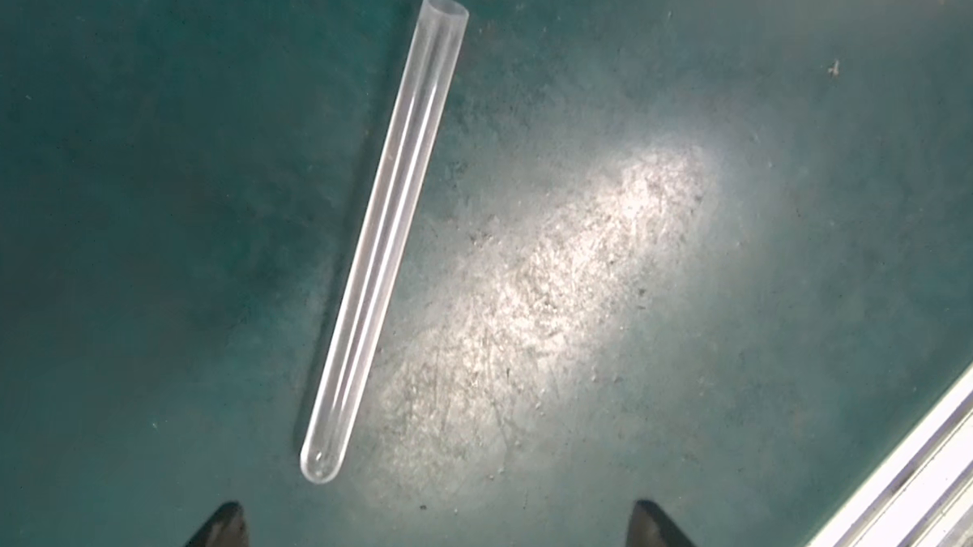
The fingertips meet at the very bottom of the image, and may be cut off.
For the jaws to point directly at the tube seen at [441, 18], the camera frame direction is up.
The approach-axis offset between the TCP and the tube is 12.9 centimeters.
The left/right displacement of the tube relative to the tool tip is 0.2 centimeters right.
